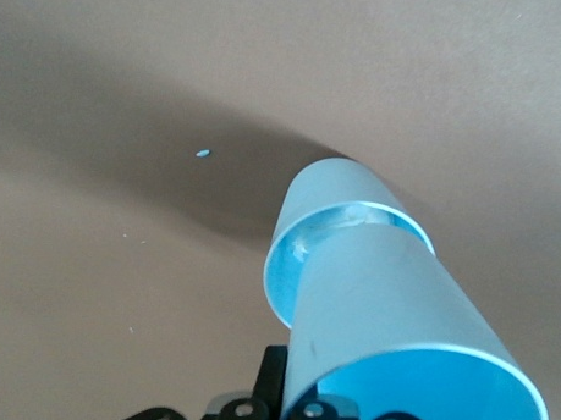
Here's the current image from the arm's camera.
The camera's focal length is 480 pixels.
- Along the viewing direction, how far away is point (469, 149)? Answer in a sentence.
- That's 26.2 cm.
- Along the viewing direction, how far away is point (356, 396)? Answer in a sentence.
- That's 17.7 cm.
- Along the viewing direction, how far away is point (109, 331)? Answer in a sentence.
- That's 32.4 cm.
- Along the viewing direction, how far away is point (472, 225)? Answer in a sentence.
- That's 28.2 cm.
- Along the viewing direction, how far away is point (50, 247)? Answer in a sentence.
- That's 29.6 cm.
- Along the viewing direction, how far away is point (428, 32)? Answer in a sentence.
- That's 23.5 cm.
